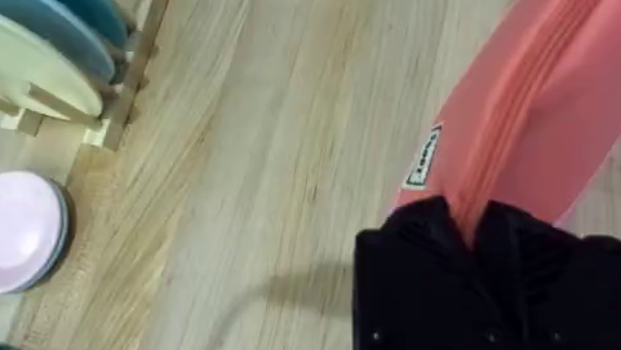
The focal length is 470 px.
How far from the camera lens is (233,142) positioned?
312mm

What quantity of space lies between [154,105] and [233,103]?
58 mm

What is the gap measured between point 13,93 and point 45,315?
14.6 cm

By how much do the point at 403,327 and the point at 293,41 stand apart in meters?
0.252

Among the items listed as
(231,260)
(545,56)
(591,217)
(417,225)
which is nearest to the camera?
(417,225)

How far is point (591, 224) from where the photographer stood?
0.806 feet

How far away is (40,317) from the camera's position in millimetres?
311

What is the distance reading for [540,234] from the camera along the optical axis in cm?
13.6

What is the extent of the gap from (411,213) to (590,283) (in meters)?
0.055

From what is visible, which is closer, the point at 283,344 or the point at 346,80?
the point at 283,344

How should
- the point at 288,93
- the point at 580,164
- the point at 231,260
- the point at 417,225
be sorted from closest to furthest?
the point at 417,225, the point at 580,164, the point at 231,260, the point at 288,93

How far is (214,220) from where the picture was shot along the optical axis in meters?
0.300

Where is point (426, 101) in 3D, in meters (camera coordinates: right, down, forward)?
(0.072, -0.046, 0.287)

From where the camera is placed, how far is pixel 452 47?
0.293 meters

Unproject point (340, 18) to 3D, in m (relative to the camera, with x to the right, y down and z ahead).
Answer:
(0.020, -0.106, 0.318)

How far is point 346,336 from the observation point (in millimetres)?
262

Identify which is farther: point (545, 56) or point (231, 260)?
point (231, 260)

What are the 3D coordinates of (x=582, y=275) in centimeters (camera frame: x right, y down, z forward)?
(7.1, 2.6, 11.7)

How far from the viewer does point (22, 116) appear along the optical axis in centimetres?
34.0

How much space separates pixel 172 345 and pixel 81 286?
7.4 centimetres

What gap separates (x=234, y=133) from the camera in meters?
0.313

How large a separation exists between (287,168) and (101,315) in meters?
0.146

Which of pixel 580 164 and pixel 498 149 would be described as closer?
pixel 498 149
